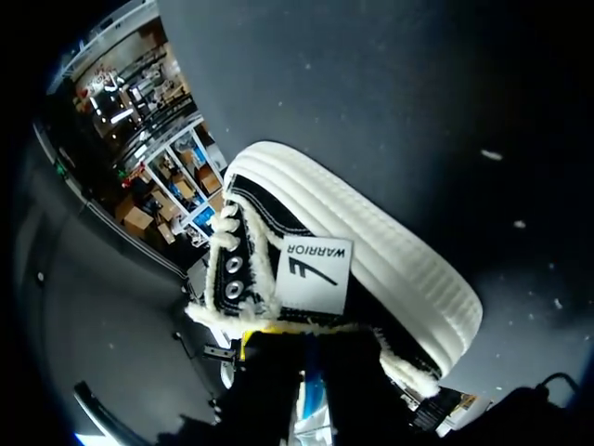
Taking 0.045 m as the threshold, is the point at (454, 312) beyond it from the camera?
Yes.

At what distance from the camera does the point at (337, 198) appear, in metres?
0.104

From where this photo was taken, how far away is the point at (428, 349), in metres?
0.065

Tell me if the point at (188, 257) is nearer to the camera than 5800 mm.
Yes.

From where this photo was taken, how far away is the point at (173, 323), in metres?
3.201

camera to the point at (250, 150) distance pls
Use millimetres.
148

